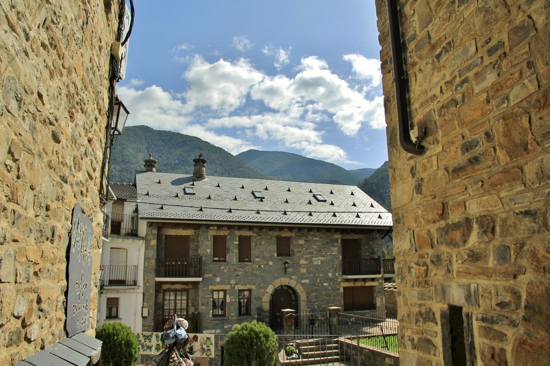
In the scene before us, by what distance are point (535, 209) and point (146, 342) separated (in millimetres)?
11824

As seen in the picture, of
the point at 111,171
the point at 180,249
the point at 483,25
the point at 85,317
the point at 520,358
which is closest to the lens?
the point at 520,358

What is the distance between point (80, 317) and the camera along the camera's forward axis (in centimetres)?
385

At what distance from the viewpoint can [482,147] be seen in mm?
2961

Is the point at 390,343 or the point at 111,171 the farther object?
the point at 111,171

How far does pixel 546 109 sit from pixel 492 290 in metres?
1.24

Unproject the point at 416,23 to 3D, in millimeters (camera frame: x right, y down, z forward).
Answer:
(1331, -1502, 3799)

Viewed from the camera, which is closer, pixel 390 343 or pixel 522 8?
pixel 522 8

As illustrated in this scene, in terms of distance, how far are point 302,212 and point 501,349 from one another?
1673 cm

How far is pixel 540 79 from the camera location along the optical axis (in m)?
2.53

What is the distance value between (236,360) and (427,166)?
941 centimetres

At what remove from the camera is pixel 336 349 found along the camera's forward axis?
46.1 feet

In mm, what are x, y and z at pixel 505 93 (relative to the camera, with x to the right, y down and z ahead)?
(1591, -618, 2793)

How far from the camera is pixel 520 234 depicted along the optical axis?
103 inches

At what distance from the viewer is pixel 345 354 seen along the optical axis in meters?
13.6

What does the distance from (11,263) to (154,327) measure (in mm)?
14785

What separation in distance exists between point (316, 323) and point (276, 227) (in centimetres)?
453

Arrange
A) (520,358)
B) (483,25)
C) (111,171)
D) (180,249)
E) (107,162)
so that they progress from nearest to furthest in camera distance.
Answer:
(520,358) < (483,25) < (107,162) < (180,249) < (111,171)

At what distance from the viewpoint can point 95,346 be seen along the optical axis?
144 inches

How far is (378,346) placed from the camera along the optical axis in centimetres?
1280

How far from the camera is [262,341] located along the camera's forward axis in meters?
11.1

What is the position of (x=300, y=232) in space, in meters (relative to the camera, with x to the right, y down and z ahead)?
(1.18, 2.27, 18.66)

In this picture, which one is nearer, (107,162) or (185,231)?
(107,162)
